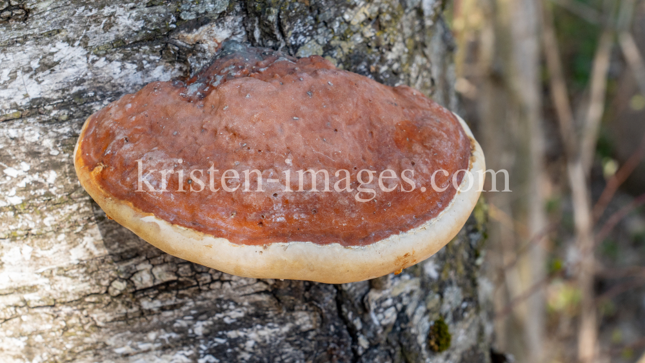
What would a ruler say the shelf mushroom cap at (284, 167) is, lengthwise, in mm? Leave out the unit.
180
